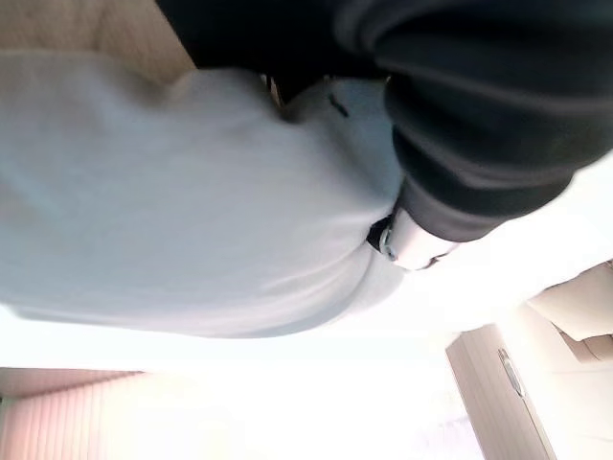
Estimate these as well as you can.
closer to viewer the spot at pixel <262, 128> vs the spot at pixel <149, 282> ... spot at pixel <262, 128>
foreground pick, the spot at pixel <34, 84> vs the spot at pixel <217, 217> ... spot at pixel <34, 84>
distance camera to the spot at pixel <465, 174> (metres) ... 0.089
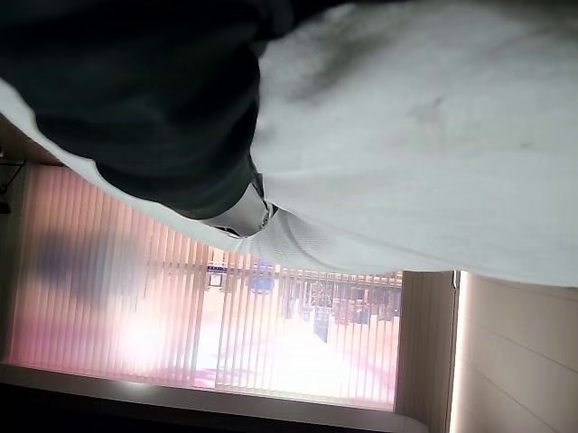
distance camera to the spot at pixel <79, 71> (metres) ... 0.128
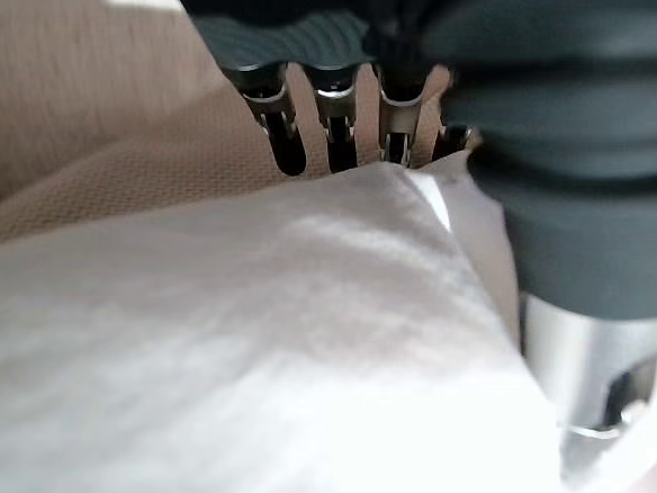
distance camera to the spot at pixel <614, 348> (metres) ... 0.095
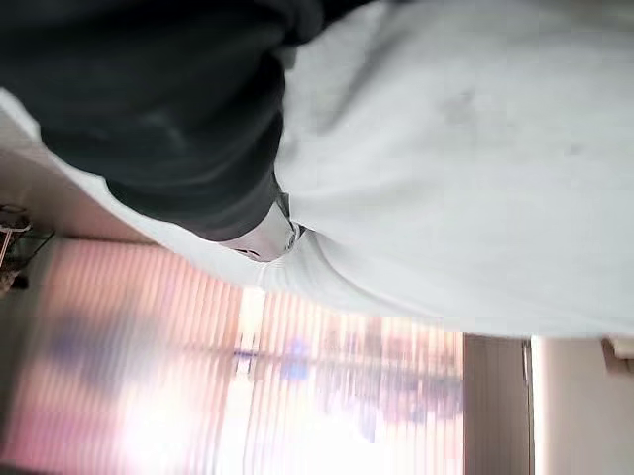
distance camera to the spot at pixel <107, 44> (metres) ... 0.118
